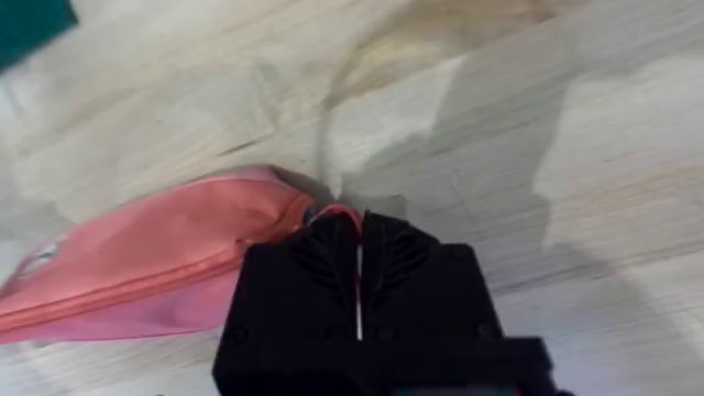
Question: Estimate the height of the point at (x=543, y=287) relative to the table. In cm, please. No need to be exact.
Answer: ~0 cm

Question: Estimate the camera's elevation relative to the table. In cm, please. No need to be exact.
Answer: ~23 cm

